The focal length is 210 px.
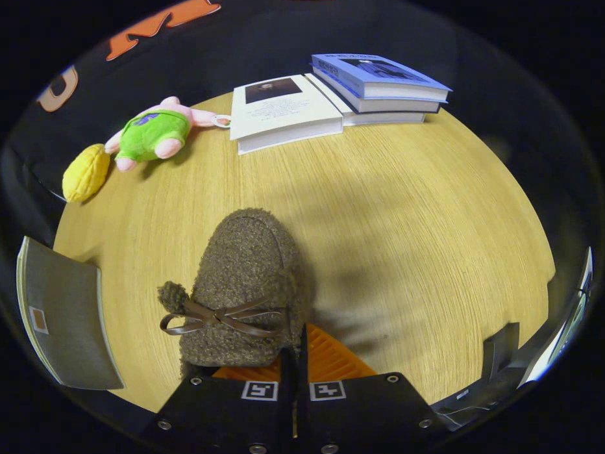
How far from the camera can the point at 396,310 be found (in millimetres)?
180

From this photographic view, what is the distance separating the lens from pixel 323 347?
10.4 cm

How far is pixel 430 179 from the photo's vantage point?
0.240m

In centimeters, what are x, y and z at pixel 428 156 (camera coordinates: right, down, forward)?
(18.4, -12.2, 25.8)

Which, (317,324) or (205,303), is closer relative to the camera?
(205,303)

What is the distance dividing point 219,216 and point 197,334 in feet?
0.594

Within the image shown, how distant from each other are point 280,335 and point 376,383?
2.46 inches

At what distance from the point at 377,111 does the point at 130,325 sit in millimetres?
506

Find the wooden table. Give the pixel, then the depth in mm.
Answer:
(426, 210), 222 mm

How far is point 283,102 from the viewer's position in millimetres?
300

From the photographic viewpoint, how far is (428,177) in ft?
0.792

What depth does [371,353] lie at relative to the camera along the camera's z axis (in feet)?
0.534

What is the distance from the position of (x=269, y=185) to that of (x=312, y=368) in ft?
0.759

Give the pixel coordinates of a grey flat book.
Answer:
(62, 314)

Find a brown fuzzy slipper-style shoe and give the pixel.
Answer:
(247, 282)

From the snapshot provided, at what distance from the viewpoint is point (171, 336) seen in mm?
184

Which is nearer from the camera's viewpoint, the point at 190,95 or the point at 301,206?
the point at 301,206

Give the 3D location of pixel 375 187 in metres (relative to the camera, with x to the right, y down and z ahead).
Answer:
(0.088, -0.055, 0.242)

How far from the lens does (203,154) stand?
1.023 ft

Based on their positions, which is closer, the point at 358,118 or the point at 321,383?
the point at 321,383
